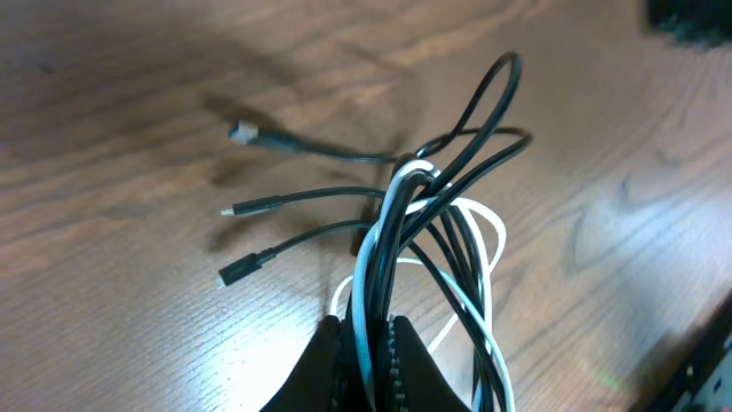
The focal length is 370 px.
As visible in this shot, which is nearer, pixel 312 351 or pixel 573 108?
pixel 312 351

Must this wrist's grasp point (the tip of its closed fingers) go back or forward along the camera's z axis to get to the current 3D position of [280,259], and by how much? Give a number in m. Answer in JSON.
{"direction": "forward", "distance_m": 0.145}

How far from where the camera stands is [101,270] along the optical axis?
204 mm

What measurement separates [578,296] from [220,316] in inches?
11.98

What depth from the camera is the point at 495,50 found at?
31.2cm

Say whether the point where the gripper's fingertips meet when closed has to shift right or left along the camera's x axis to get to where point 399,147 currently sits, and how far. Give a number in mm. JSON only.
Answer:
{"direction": "right", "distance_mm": 24}

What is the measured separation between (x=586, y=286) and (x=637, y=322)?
0.271ft

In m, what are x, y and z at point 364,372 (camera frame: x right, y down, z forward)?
(-0.001, 0.037, 0.083)

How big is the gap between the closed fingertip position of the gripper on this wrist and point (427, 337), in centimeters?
19.9

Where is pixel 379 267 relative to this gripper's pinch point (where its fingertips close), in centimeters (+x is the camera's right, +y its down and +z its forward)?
(0.4, -1.8, 0.4)

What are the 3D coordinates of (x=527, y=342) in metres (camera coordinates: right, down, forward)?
(0.135, 0.116, 0.314)

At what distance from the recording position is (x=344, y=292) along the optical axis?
10.08 inches

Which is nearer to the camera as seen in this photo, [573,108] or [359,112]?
[359,112]

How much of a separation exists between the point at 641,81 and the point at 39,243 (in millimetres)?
515

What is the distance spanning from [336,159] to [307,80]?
5.7 cm

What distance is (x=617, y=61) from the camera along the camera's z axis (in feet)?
1.210

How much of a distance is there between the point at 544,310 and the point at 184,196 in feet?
0.979

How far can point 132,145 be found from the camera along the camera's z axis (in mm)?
212

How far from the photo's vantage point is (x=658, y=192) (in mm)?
385

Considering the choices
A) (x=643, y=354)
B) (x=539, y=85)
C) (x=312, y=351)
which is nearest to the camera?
(x=312, y=351)

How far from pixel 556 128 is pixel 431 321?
0.206 meters

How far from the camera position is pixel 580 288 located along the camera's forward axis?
0.339m

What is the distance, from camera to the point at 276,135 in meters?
0.242

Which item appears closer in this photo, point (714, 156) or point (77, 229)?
point (77, 229)

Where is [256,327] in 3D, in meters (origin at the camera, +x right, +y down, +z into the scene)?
(-0.071, 0.076, 0.234)

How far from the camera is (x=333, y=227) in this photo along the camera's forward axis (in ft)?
0.834

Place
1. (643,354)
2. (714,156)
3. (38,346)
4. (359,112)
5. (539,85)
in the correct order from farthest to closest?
1. (714,156)
2. (643,354)
3. (539,85)
4. (359,112)
5. (38,346)
